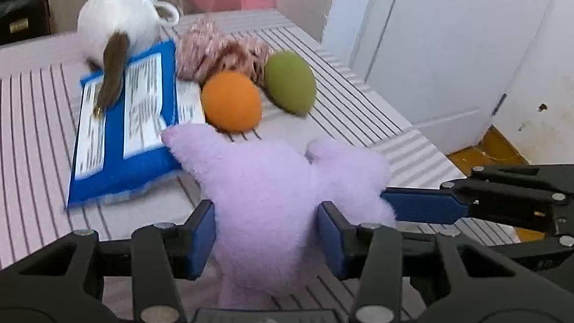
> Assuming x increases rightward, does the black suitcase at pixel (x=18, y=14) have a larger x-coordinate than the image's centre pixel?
No
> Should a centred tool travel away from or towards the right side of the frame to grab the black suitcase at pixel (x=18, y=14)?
Away from
